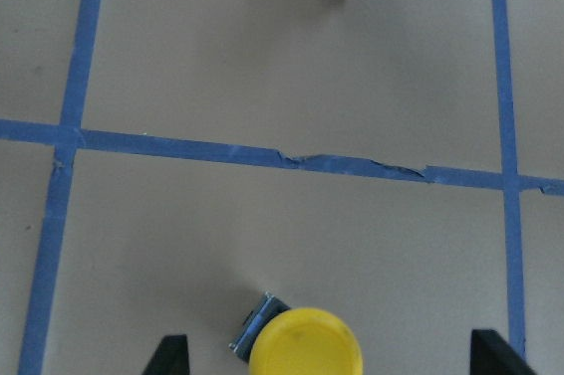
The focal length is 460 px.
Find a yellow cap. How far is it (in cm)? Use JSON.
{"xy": [306, 360], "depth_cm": 15.3}
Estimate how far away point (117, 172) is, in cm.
22.8
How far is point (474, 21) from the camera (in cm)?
27.9
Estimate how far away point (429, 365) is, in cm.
23.5
